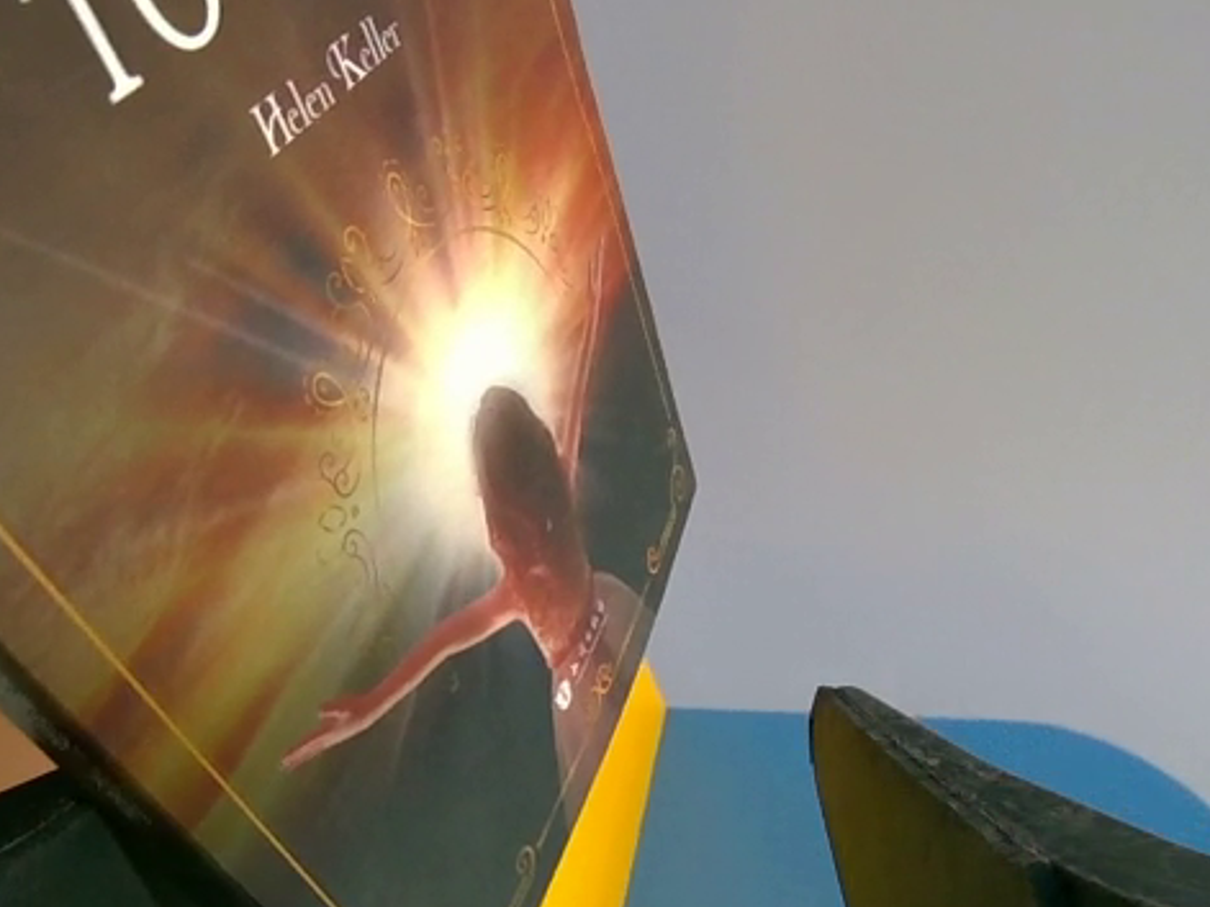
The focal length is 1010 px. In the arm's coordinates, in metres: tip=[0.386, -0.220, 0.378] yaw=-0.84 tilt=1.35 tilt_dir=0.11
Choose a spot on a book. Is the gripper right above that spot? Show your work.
Book: pixel (204, 355)
Spot straight below the gripper: (489, 708)
Error right in the picture ≈ -0.058 m
Error up in the picture ≈ 0.040 m
Picture right, in the arm's axes = (cos(yaw), sin(yaw)) = (cos(-0.84), sin(-0.84)) = (0.667, -0.745)
Picture up, in the arm's axes = (-sin(yaw), cos(yaw)) = (0.745, 0.667)
Move = error right × picture right + error up × picture up = -0.058 × (0.667, -0.745) + 0.040 × (0.745, 0.667) = (-0.009, 0.070) m
Goal = tip + move = (0.386, -0.220) + (-0.009, 0.070) = (0.377, -0.150) m
Distance to move = √((-0.009)² + 0.070²) = 0.071 m
Lined up (within 0.02 m)? 0.071 ≥ 0.02, so no
